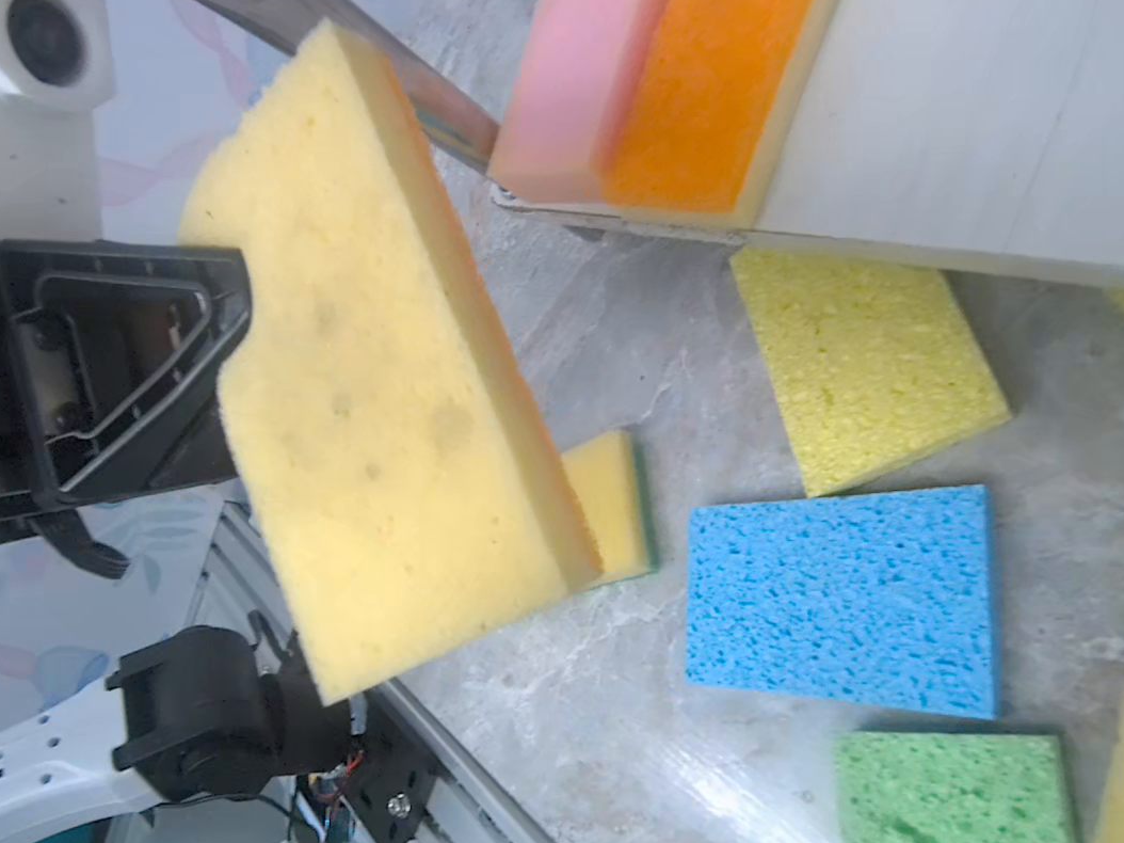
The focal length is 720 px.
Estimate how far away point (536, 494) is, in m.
0.137
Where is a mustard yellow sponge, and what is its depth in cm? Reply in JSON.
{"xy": [878, 368], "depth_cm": 29.4}
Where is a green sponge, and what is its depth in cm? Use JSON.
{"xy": [956, 812], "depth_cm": 24.9}
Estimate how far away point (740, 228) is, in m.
0.288
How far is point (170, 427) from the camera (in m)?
0.189
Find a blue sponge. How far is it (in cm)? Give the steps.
Pixel: (841, 594)
Edge pixels: (689, 602), (991, 602)
Size in the image = 991 - 689 = 302 px
Physical size ≈ 11.9 cm
Depth = focal length × physical size / size in the image = 720 × 11.9 / 302 = 28.4 cm
